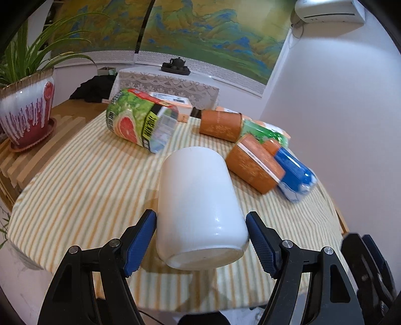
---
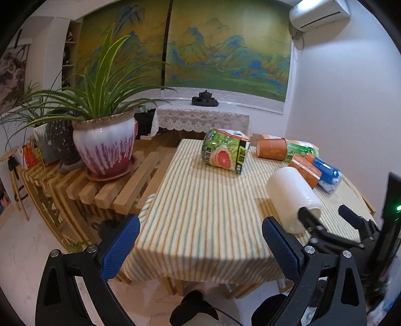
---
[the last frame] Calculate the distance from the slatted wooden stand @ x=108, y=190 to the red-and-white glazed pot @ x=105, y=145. 10.1 cm
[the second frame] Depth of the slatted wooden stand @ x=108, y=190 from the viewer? 29.2 cm
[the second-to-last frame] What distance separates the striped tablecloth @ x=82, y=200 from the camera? 13.7 cm
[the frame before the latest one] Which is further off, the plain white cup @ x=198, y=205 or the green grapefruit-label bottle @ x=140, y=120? the green grapefruit-label bottle
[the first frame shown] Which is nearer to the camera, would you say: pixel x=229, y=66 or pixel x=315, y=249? pixel x=315, y=249
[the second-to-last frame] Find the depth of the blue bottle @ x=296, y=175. 22.5 cm
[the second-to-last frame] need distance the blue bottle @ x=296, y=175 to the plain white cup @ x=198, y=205 20.6 cm
